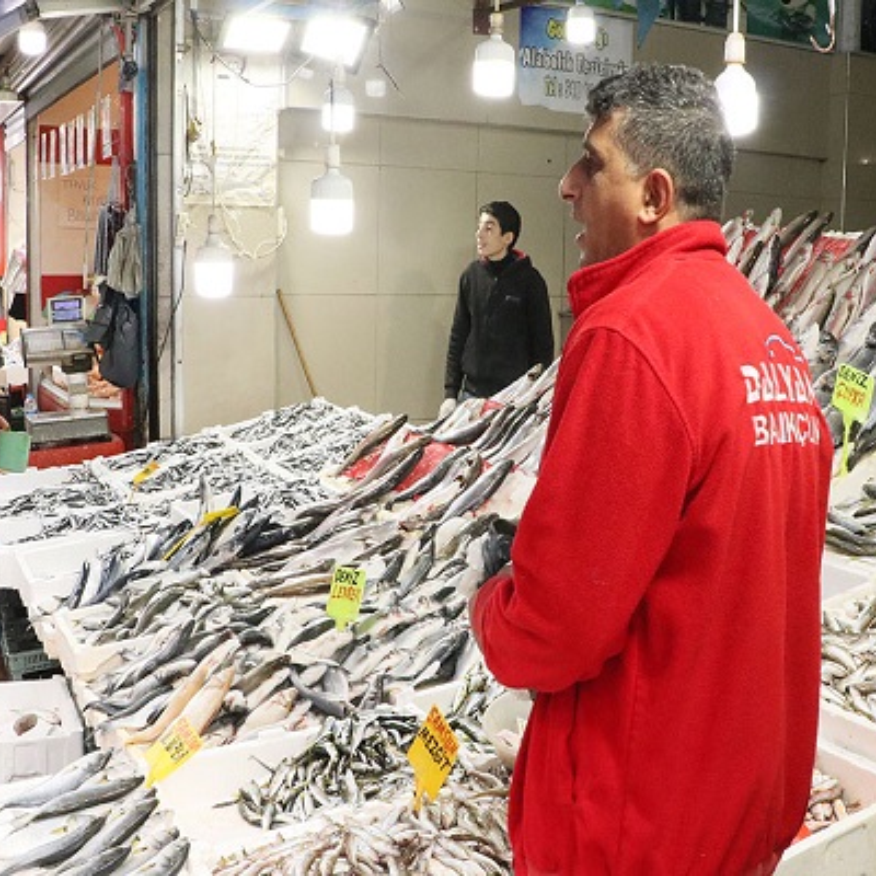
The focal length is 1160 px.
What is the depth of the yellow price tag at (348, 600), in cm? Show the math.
Edges: (351, 565), (338, 628)
True span ≈ 19.4 cm
Span in the image = sqrt((351 - 338)^2 + (628 - 565)^2) = 64 px
Distance from the camera = focal length * true span / span in the image = 1160 * 19.4 / 64 = 351.6 cm
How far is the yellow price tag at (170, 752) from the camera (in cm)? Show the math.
Edges: (145, 782), (197, 730)
True span ≈ 17.8 cm
Span in the image = sqrt((197 - 145)^2 + (782 - 730)^2) = 74 px
Distance from the camera = focal length * true span / span in the image = 1160 * 17.8 / 74 = 279.0 cm
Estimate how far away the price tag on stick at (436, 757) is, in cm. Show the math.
Edges: (436, 706), (419, 808)
True span ≈ 21.2 cm
Span in the image = sqrt((436 - 419)^2 + (808 - 706)^2) = 103 px
Distance from the camera = focal length * true span / span in the image = 1160 * 21.2 / 103 = 238.8 cm
